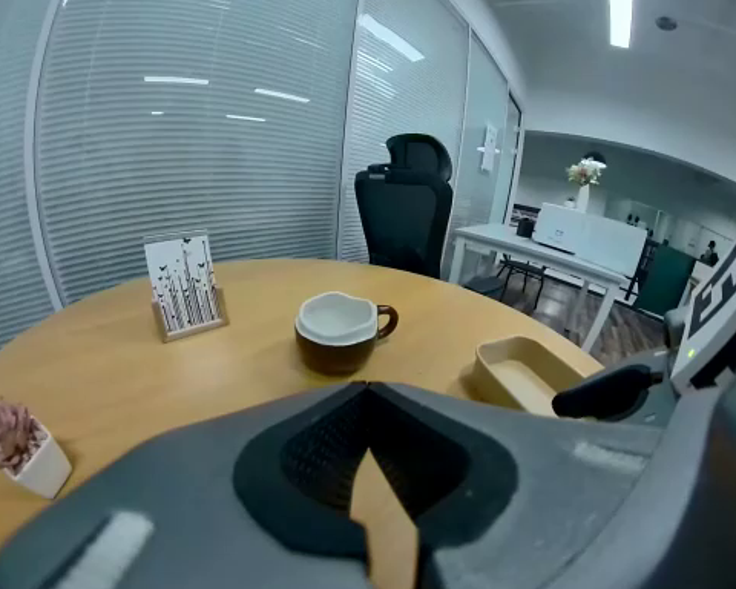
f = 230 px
**Question:** From this vantage point, how far off is the black office chair seen at (408, 218)?
**Answer:** 70.6 cm.

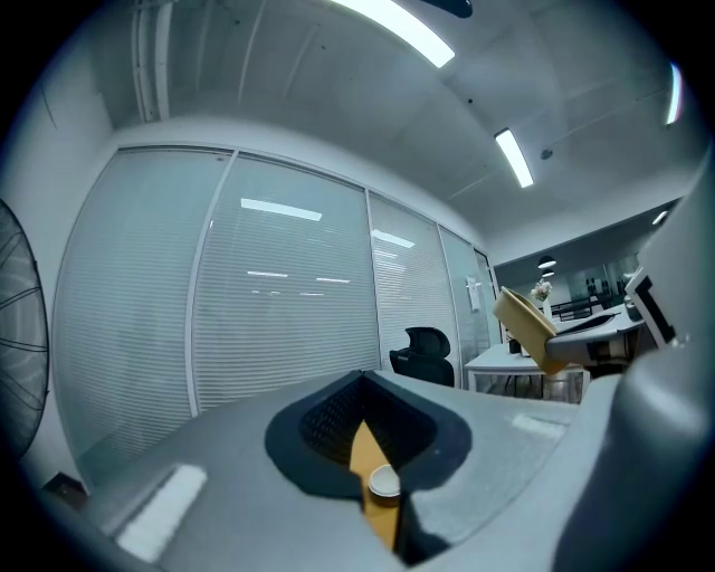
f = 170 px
**Question:** From this vantage point, how far off is the surface at (368, 254)?
**Answer:** 120.2 cm.

